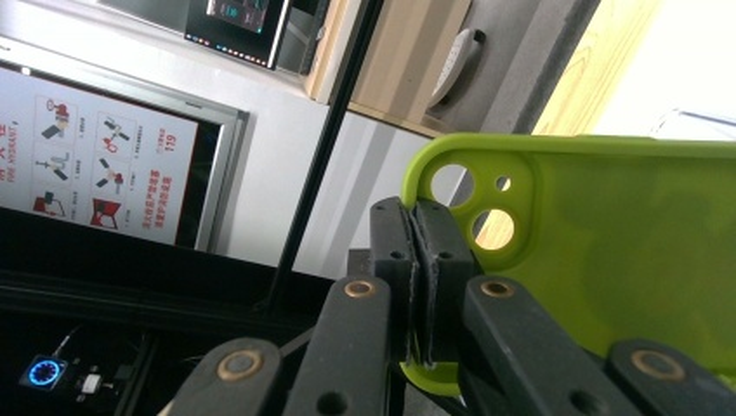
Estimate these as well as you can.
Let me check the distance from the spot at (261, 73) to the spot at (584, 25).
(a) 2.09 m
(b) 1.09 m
b
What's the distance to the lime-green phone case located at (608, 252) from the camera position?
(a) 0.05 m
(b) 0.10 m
b
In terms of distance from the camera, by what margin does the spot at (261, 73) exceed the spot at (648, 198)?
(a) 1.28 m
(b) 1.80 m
a
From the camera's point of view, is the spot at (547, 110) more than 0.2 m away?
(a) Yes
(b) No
a
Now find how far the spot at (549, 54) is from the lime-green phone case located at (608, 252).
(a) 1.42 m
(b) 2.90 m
a
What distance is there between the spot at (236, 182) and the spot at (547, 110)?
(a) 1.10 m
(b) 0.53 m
a
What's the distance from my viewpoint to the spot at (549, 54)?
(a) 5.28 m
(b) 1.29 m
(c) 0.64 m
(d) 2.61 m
b
